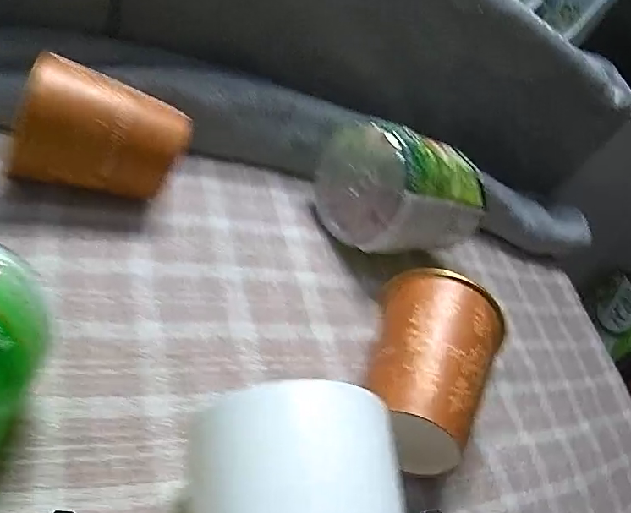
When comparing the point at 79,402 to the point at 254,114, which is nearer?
the point at 79,402

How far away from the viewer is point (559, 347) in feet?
1.370

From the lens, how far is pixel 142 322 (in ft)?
0.741

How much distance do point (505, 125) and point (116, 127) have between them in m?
0.357

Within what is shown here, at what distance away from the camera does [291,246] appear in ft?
1.039

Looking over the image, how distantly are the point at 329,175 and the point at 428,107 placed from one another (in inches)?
5.66

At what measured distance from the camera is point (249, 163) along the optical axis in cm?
36.0

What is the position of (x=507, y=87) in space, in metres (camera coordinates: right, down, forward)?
(0.169, -0.155, 0.423)

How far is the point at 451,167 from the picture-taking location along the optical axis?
328 mm

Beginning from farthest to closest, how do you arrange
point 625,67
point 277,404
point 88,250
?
point 625,67
point 88,250
point 277,404

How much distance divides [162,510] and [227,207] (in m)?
0.190

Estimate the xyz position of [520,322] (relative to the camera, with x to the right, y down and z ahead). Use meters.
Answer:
(0.170, 0.047, 0.406)

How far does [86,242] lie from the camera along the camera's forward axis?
24.2 centimetres

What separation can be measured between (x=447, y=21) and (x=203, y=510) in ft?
1.203

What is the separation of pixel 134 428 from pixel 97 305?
62 mm

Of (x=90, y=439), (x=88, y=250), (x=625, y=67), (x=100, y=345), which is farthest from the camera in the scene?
(x=625, y=67)

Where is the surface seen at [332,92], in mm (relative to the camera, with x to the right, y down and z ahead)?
(16, -126, 386)

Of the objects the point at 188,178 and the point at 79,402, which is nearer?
the point at 79,402

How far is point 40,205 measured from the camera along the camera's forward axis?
24.3cm

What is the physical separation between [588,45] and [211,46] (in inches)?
56.34

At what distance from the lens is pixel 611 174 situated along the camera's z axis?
0.556m

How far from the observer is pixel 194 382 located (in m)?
0.218

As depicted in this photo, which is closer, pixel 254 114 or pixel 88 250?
pixel 88 250
